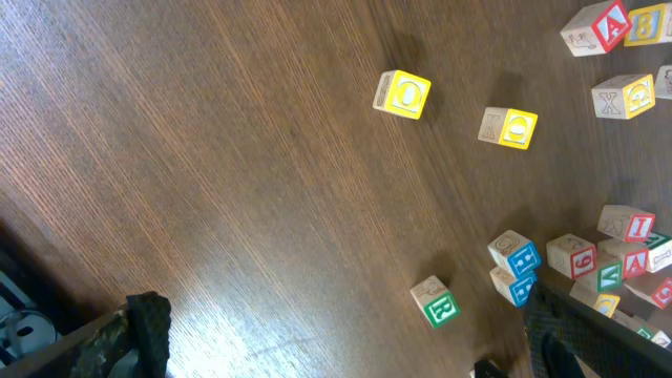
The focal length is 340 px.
**If the yellow-faced cube at (402, 92) were knocked directly away from the yellow cube at (652, 17), would it slide toward the right or left edge of the picture?**
left

**Imagine showing someone this image flipped left-to-right; which object would they see farther right, the yellow-faced cube at (402, 92) or the yellow cube at (652, 17)?**
the yellow-faced cube

